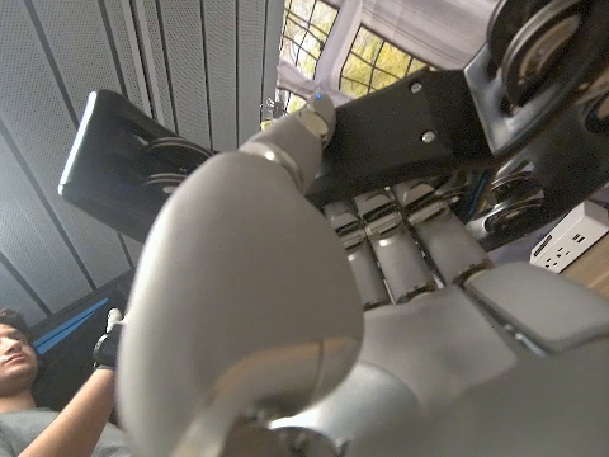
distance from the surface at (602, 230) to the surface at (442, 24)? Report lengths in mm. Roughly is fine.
439mm.
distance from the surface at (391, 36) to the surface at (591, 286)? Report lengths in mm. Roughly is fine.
553mm.
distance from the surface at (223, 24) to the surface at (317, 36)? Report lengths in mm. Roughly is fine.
981mm.
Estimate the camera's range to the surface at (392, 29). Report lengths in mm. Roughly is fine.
568mm.
